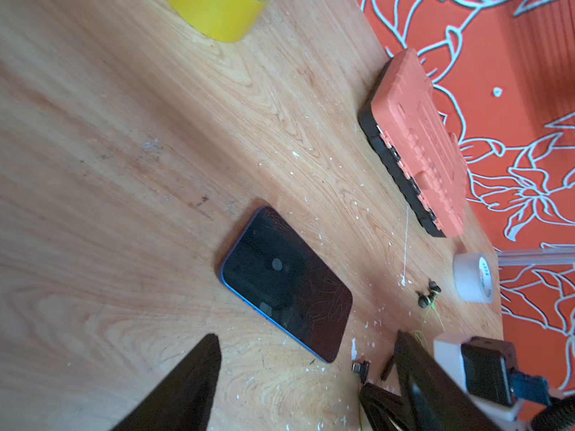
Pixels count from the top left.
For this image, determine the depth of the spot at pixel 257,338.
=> 193 mm.
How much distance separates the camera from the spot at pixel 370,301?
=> 285 mm.
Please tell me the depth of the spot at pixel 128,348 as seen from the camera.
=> 145 mm.
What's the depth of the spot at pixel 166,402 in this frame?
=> 69 mm.
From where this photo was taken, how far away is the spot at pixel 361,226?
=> 298 mm.
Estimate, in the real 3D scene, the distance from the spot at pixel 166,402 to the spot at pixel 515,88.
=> 675 mm.
